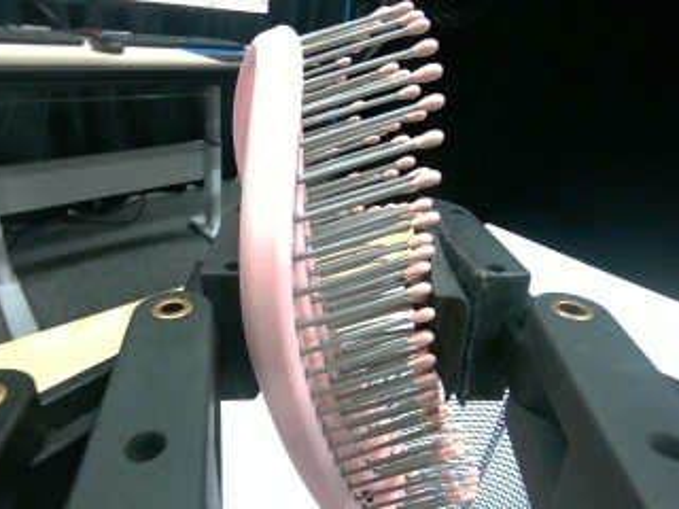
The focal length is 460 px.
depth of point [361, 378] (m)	0.09
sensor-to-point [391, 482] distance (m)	0.09
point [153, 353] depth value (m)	0.06
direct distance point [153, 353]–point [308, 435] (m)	0.03
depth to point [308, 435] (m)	0.08
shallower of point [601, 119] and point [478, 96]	point [601, 119]
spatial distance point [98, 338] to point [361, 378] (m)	0.32
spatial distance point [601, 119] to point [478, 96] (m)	0.33
